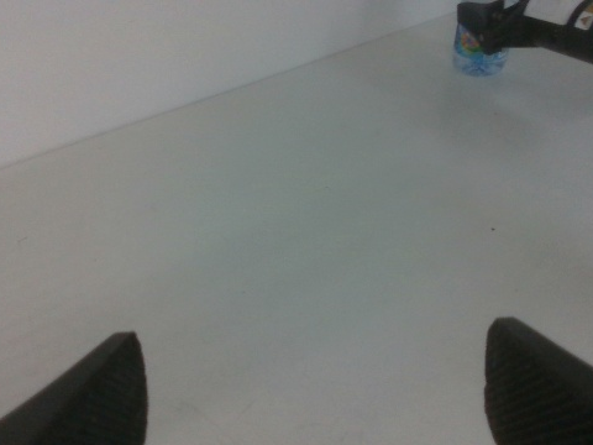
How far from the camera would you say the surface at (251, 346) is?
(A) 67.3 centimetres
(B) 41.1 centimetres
(B)
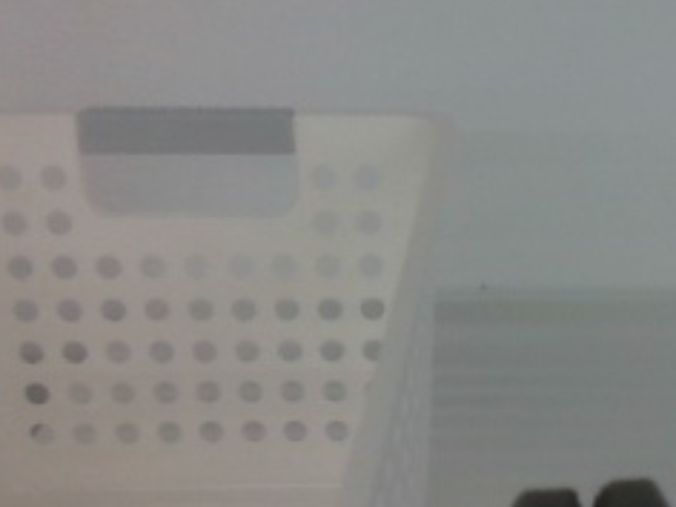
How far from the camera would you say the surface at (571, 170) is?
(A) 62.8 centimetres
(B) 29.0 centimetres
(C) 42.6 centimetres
(A)
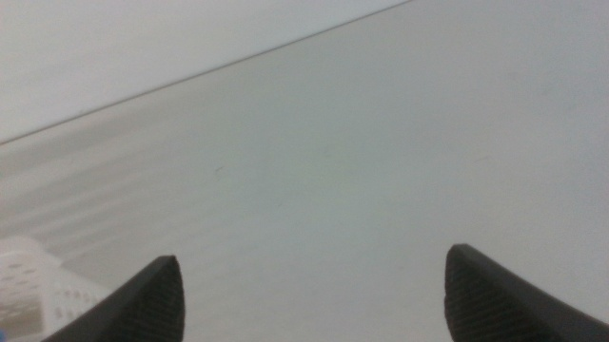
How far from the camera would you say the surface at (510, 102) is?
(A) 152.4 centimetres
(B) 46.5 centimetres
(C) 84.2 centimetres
(B)
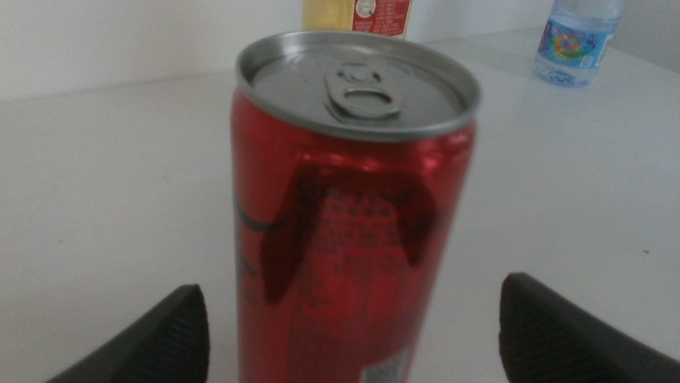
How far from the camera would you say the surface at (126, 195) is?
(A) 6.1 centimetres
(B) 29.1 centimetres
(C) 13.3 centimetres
(B)
